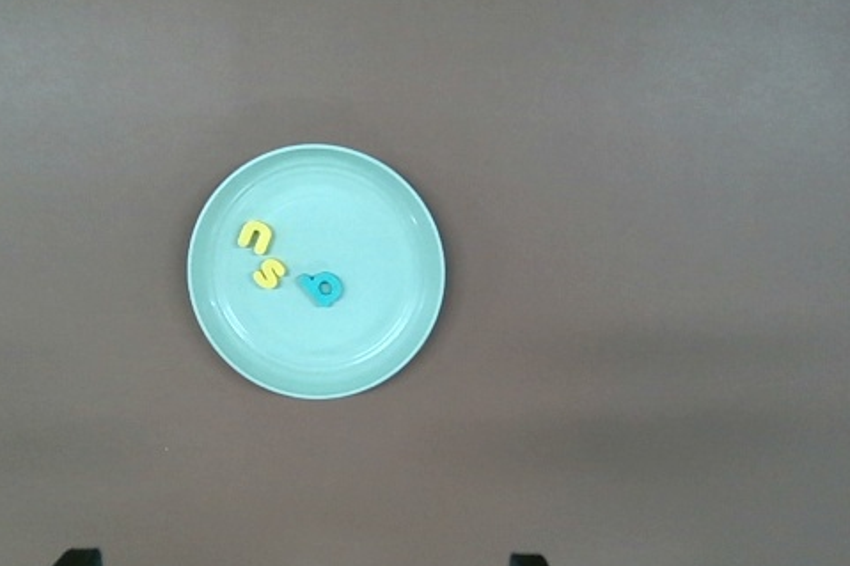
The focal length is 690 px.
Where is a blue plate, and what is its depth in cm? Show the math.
Pixel: (343, 217)
Edge pixels: (188, 271), (444, 271)
Span in pixels = 444 - 188 = 256 px
Real span ≈ 19.8 cm
Distance = focal length * real span / span in pixels = 690 * 19.8 / 256 = 53.4 cm
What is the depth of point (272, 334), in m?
0.56
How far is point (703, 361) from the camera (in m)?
0.57
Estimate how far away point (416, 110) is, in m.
0.53
